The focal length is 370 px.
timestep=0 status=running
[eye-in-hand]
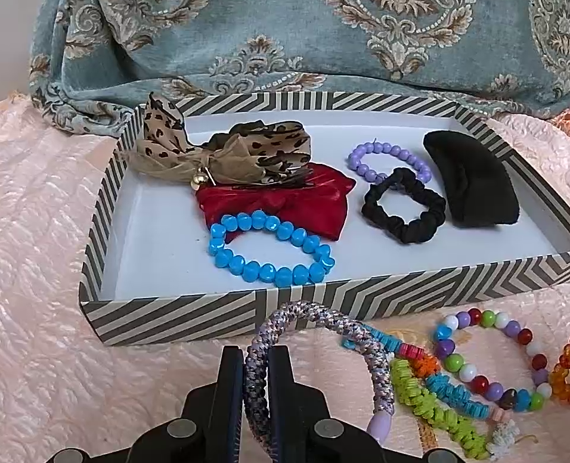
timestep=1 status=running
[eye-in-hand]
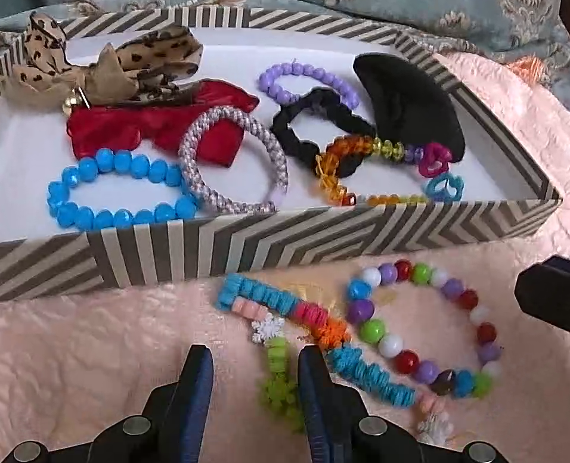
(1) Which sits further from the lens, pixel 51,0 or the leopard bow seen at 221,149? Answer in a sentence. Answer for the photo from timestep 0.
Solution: Pixel 51,0 lies farther out.
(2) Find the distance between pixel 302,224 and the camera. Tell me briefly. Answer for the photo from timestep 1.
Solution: Maybe 12.5 cm.
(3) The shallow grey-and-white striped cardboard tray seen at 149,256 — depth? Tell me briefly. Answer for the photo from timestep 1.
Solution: Depth: 11.6 cm.
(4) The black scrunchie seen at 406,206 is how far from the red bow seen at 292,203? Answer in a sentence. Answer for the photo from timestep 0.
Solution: The distance is about 9.1 cm.
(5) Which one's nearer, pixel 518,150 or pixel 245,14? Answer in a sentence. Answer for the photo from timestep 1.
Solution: Pixel 518,150 is the nearer one.
